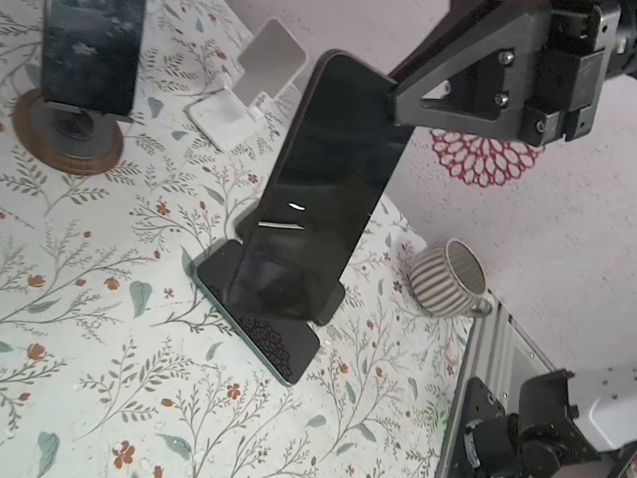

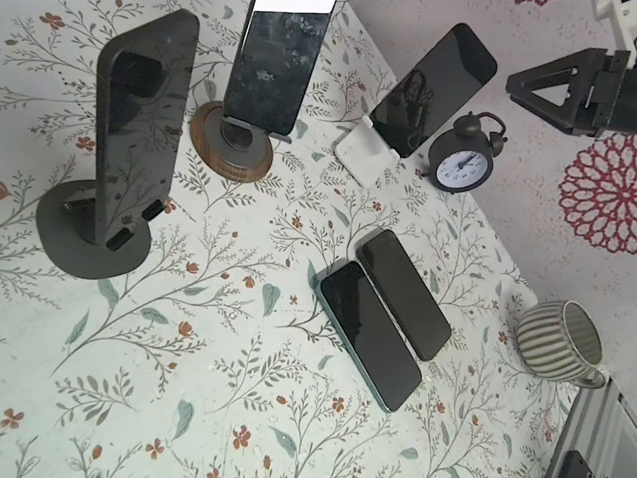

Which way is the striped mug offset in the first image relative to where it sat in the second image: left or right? Left
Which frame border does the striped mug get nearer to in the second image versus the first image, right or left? Right
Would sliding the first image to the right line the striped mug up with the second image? Yes
